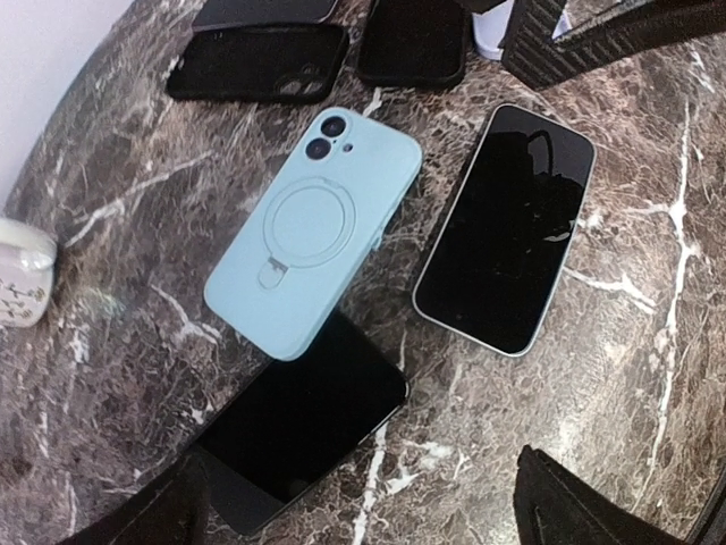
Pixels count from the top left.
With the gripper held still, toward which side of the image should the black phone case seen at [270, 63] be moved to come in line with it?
right
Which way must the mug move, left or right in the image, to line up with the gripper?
right
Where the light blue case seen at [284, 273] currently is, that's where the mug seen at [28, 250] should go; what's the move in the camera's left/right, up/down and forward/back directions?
21.5 centimetres right, 1.8 centimetres down and 1.4 centimetres back
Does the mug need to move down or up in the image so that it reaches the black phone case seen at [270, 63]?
up
